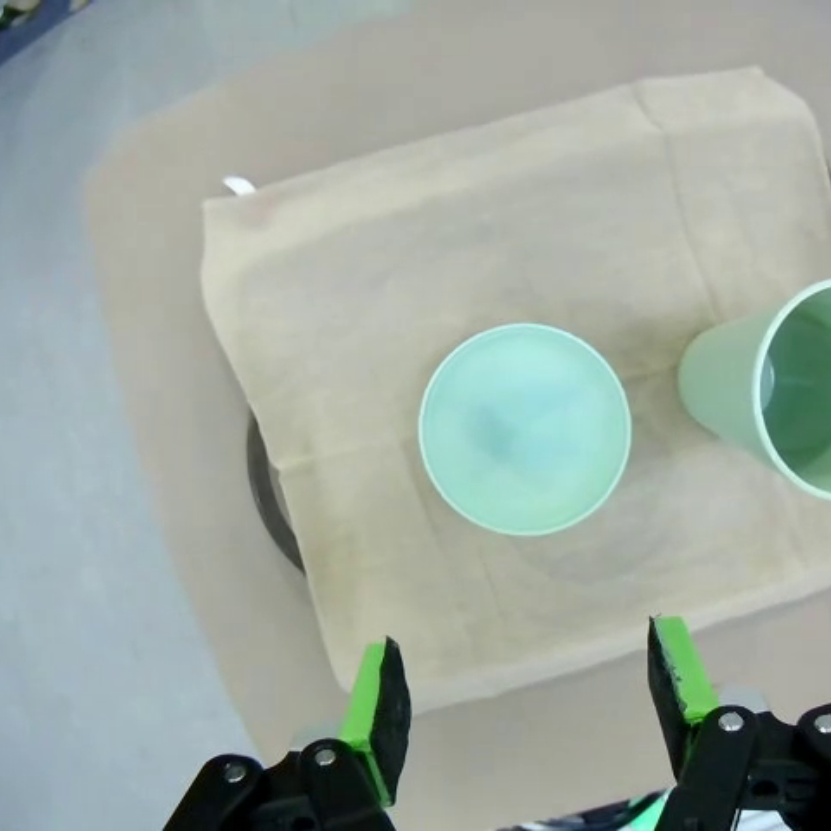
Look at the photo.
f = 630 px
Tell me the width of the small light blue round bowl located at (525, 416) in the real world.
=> 12.7 cm
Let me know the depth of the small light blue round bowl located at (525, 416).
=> 38.1 cm
